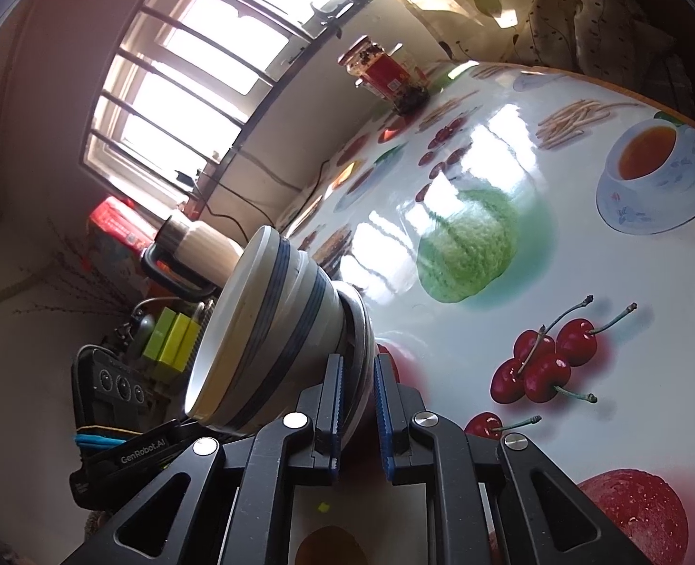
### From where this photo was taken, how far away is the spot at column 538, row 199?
Close to 12.8 cm.

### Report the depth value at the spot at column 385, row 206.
About 27.2 cm.

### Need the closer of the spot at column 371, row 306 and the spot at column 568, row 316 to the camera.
The closer one is the spot at column 568, row 316.

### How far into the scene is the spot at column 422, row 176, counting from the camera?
Roughly 24.4 cm.

